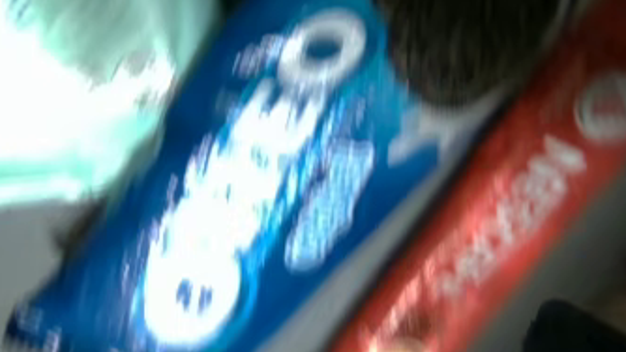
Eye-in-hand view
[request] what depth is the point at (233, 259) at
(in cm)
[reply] 13.3 centimetres.
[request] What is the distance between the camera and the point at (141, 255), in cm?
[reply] 13.3 centimetres.
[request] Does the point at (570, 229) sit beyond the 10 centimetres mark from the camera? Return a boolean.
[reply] True
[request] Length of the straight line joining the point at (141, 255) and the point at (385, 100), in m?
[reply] 0.062 metres.
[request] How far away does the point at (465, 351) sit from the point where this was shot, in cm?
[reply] 16.5 centimetres.
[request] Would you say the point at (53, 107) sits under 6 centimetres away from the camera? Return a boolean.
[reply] False
